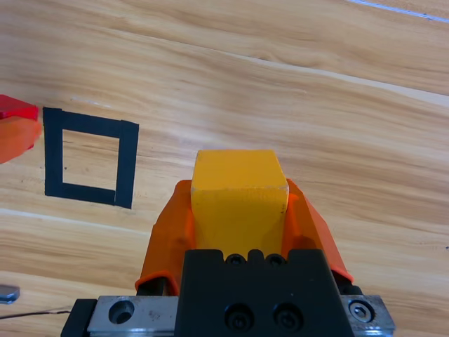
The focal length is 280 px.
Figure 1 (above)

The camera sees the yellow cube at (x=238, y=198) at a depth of 117 millimetres.
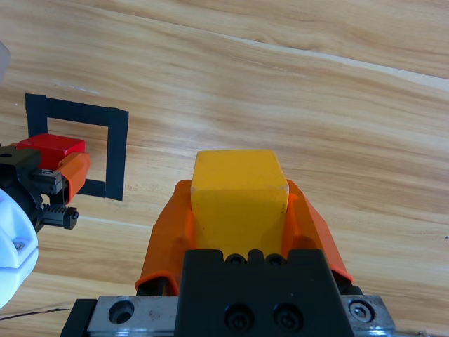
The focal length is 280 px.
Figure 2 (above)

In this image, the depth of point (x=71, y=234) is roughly 327 millimetres.
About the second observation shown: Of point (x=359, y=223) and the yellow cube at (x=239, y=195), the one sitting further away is point (x=359, y=223).
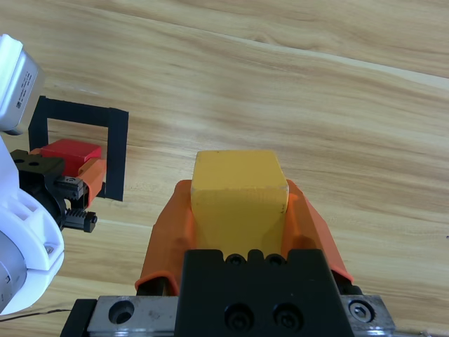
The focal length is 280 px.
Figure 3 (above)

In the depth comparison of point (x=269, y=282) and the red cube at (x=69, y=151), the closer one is point (x=269, y=282).
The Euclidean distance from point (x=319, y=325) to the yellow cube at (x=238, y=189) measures 62 millimetres.
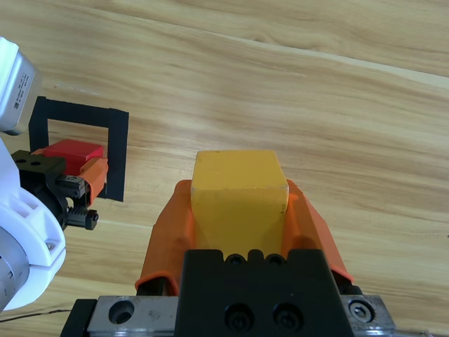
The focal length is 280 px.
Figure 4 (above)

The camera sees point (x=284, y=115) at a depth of 284 millimetres.
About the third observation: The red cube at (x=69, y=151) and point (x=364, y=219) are 329 millimetres apart.
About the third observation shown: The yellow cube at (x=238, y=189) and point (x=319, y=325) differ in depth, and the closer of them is point (x=319, y=325).
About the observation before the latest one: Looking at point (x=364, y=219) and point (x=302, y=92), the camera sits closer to point (x=302, y=92).
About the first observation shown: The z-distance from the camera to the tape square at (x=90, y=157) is 306 millimetres.
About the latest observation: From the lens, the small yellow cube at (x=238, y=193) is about 115 millimetres away.
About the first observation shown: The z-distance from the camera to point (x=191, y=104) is 289 millimetres.
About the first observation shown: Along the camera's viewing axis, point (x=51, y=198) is 322 millimetres out.
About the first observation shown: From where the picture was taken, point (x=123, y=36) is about 267 millimetres away.
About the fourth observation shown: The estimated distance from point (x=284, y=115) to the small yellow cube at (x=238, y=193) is 190 millimetres.
